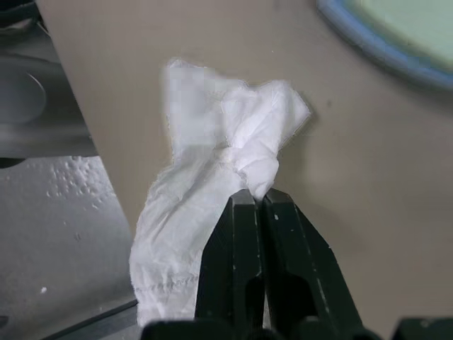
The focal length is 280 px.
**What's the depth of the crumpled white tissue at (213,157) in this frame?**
10.6 cm

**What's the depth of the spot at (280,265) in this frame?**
6.5 cm

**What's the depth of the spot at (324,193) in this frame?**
11.4 cm

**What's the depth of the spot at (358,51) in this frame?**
11.1 cm

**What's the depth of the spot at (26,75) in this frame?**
23.3 cm

